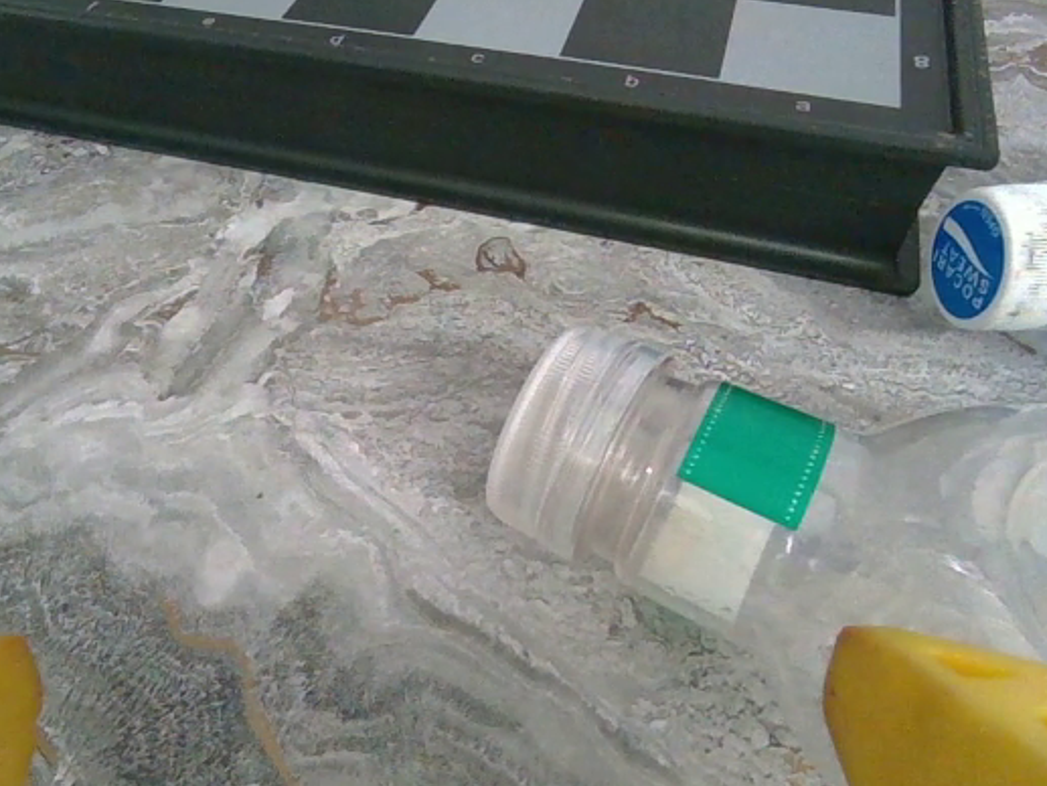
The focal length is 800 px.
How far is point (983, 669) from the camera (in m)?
0.077
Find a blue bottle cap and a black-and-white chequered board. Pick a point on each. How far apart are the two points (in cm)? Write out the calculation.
Blue bottle cap: at (993, 256), depth ≈ 15.6 cm
Black-and-white chequered board: at (426, 13), depth ≈ 21.9 cm
Offset in the image plane ≈ 13.6 cm
Depth offset = 21.9 − 15.6 = 6.3 cm
Distance = √(offset in the image plane² + depth offset²) = √(13.6² + 6.3²) = 15.0 cm
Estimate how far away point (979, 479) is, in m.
0.168
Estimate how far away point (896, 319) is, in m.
0.196
